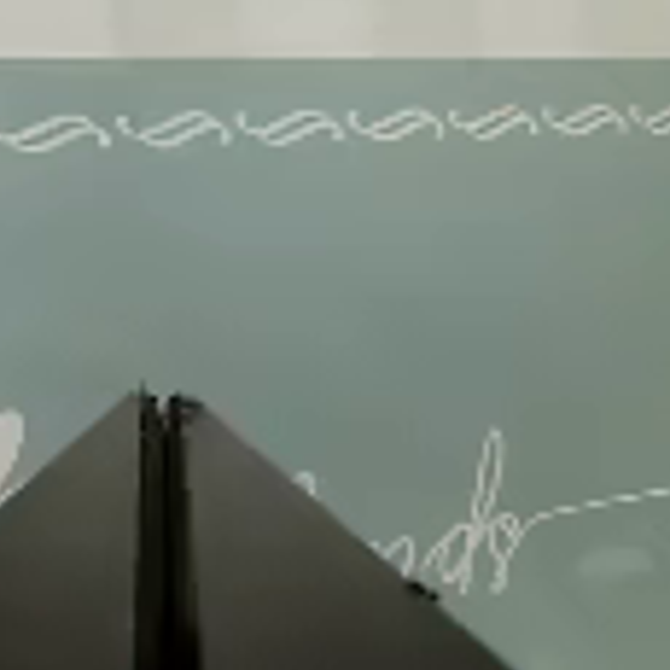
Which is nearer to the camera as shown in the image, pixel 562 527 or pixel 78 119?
pixel 78 119

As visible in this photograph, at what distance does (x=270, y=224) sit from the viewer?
1.209 ft

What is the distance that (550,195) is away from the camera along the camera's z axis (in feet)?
1.39

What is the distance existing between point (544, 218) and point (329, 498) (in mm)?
110

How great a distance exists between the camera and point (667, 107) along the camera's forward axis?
449mm

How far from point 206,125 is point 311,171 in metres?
0.03

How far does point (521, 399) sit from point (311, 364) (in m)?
0.07

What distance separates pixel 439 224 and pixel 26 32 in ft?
0.43

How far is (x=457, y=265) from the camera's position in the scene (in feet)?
1.32

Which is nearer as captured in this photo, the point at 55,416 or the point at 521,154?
the point at 55,416

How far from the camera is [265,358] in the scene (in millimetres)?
366

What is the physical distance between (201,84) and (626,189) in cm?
14.9

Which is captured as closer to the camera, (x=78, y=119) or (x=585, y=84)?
(x=78, y=119)

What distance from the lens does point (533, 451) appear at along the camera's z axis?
0.42 meters

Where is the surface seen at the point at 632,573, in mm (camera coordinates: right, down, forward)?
(88, 71, 436)

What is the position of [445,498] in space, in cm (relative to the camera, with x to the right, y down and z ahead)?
(3.0, 4.5, 39.7)

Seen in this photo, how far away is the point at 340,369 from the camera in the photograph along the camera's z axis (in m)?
0.38

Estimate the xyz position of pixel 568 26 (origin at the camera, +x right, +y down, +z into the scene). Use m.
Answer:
(0.070, -0.094, 0.428)

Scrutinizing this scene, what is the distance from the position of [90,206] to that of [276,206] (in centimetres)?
5.4

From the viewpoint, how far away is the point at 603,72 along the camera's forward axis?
435 mm

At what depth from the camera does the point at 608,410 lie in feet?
1.42
